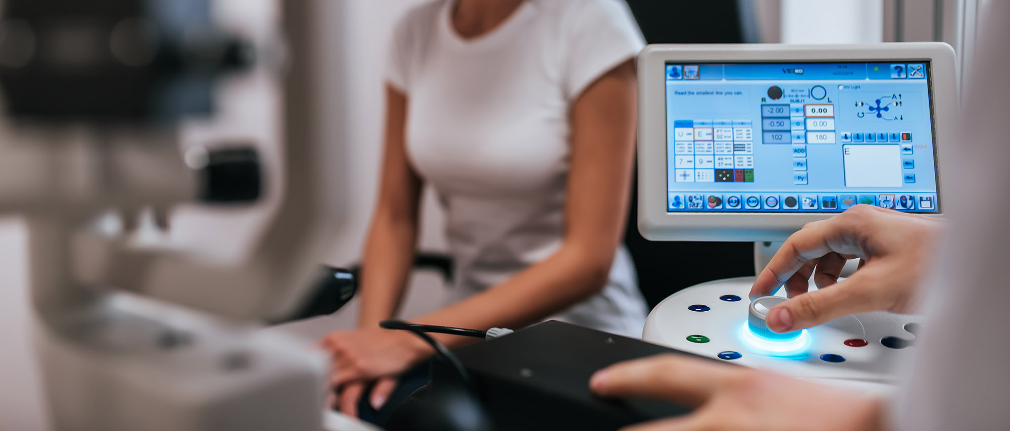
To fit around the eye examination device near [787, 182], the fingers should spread 27.0cm.
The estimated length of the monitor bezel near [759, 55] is 27.7cm.
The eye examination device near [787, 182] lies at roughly 59.8cm from the camera.
